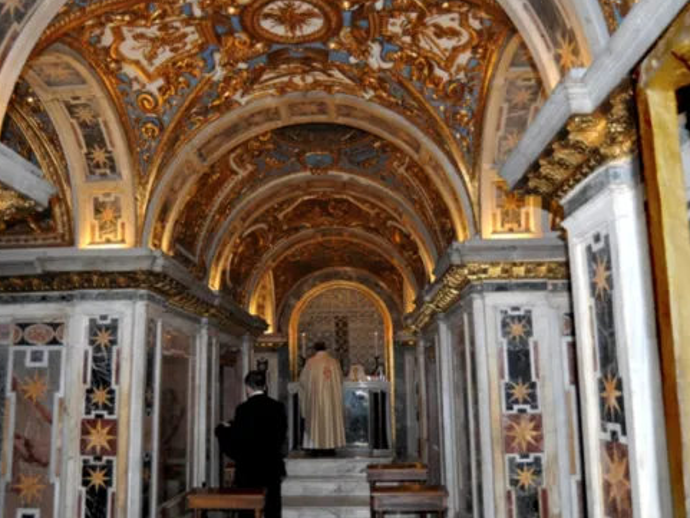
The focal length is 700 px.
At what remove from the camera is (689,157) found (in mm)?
3357

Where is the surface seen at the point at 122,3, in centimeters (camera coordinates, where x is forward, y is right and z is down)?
(612, -194, -223)

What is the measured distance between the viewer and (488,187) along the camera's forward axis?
26.5 ft

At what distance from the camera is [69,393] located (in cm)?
815

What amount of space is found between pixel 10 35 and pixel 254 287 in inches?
450

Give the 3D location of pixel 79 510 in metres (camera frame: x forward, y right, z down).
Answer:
(7.95, -3.08, 2.91)

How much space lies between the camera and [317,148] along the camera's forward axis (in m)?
11.0

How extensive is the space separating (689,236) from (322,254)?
55.2 ft

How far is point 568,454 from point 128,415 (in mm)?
5026

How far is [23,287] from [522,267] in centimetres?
594

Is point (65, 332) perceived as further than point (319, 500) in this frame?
No

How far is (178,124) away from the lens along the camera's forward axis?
8263 mm

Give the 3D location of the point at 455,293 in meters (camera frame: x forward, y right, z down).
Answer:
(9.19, 1.44, 0.45)

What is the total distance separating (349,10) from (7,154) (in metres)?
3.58

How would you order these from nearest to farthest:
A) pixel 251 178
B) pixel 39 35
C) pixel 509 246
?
pixel 39 35
pixel 509 246
pixel 251 178

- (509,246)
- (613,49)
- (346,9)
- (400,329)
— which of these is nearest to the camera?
(613,49)

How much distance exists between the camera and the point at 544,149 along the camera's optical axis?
423 centimetres

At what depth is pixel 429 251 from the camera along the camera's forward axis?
1150 cm

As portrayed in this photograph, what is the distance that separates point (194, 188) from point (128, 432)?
342 cm

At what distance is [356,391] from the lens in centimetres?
1971

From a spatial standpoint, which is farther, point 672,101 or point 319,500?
point 319,500

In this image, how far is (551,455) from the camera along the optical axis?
304 inches

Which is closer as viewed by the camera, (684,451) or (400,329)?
(684,451)
